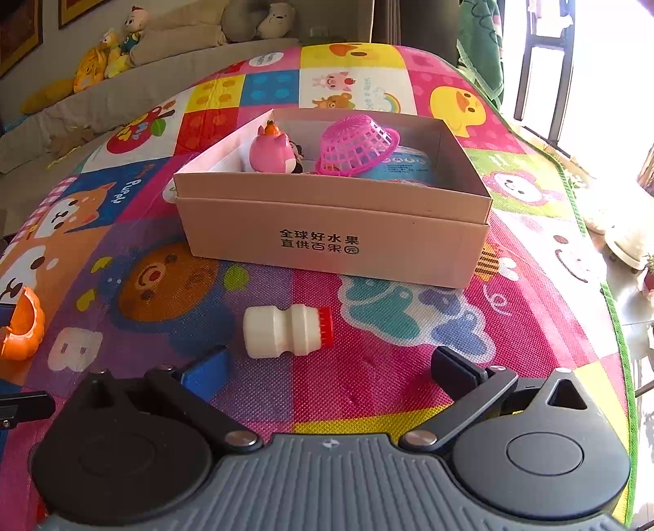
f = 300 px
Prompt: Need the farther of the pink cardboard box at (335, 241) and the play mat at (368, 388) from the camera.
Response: pink cardboard box

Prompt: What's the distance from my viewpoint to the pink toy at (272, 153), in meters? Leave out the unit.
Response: 0.241

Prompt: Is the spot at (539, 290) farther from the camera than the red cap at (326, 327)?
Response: Yes.

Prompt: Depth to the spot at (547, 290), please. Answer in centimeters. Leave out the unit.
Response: 19.3

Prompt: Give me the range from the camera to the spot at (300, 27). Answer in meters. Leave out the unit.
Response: 1.017

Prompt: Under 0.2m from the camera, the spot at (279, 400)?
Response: Yes.

